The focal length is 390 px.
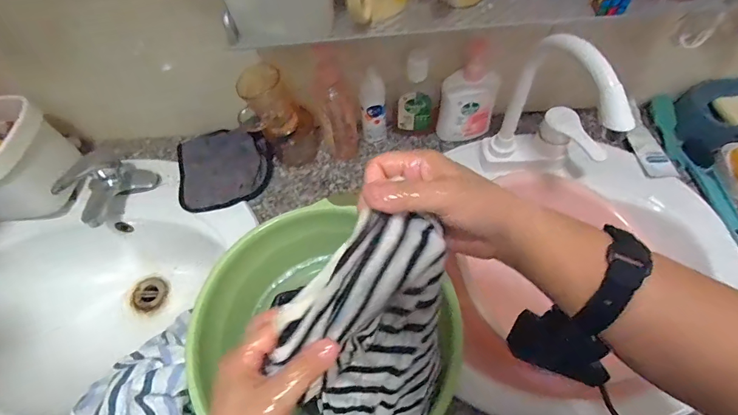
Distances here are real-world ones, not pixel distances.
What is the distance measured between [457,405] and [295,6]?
20.78 inches

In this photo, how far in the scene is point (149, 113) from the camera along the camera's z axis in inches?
34.51

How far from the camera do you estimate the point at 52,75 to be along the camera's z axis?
74.5 centimetres

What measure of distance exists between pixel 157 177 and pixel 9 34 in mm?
342

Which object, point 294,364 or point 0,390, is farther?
point 0,390

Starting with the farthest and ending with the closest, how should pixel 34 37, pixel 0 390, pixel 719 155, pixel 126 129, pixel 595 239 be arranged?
pixel 126 129, pixel 34 37, pixel 719 155, pixel 0 390, pixel 595 239

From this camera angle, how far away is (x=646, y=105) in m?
0.726

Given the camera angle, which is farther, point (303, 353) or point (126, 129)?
point (126, 129)

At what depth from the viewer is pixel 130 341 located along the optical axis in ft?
2.404

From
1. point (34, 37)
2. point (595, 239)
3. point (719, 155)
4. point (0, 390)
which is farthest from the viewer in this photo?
point (34, 37)

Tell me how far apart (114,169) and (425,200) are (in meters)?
0.629

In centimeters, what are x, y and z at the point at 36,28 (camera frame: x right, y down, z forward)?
(-59.8, -32.1, 70.4)

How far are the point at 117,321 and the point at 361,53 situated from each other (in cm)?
65.6

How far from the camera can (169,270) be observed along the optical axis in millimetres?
771

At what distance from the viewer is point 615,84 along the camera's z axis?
0.394 metres

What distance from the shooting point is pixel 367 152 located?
2.387 ft

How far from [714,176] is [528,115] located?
0.999ft

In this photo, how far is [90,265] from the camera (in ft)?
2.438

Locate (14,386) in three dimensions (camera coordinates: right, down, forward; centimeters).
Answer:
(-53.5, 27.0, 59.1)

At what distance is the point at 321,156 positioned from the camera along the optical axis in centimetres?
73.2

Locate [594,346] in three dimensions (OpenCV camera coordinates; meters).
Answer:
(0.160, 0.098, 0.279)

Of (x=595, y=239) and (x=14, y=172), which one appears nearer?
(x=595, y=239)

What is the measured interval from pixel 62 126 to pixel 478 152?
78.8 centimetres
